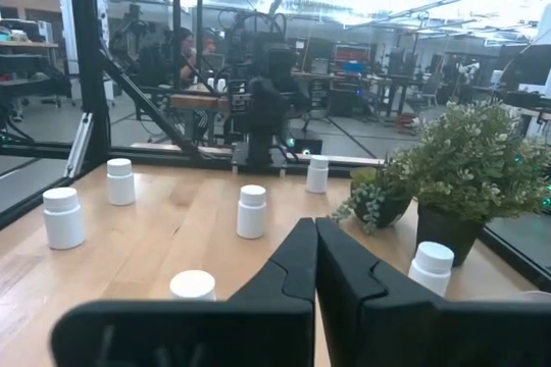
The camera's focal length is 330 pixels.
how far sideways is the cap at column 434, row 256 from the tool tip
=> I'd say 15.2 cm right.
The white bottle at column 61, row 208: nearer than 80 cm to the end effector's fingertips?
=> Yes.
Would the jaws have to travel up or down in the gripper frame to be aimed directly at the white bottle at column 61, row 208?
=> You'd move down.
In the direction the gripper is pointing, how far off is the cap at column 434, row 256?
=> I'd say 20.1 cm.
